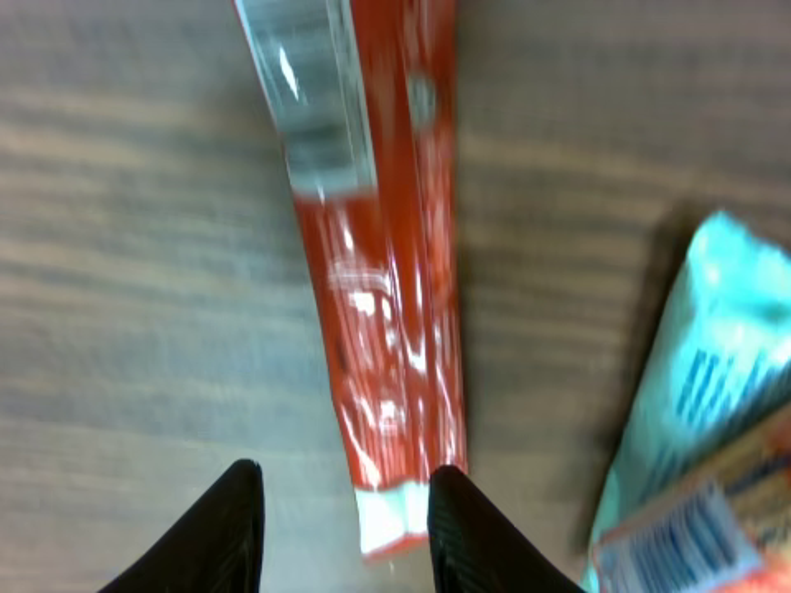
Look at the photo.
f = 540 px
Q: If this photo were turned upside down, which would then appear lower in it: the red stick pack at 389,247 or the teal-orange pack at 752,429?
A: The red stick pack
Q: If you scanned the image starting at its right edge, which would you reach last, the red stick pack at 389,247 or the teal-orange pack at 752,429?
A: The red stick pack
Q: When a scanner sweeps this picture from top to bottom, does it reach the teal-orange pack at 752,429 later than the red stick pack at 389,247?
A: Yes
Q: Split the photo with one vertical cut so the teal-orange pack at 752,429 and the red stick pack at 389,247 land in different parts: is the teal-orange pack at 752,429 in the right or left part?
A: Right
